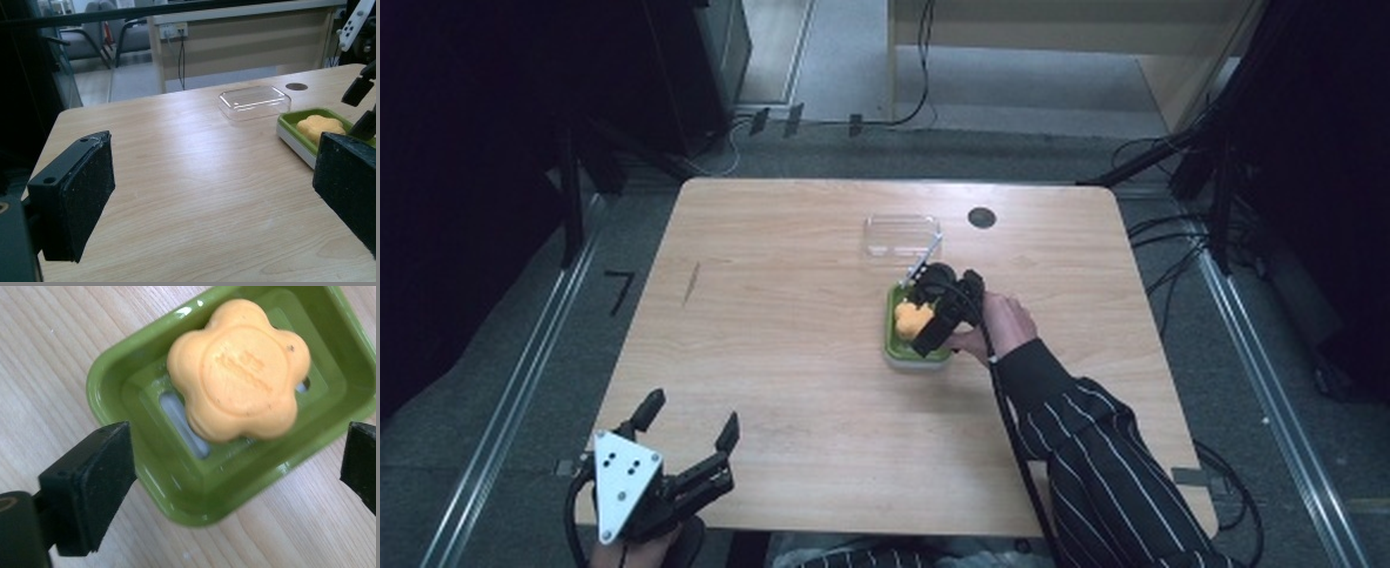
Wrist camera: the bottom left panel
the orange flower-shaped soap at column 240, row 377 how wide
0.06 m or so.

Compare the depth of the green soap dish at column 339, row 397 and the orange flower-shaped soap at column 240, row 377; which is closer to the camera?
The closer one is the orange flower-shaped soap.

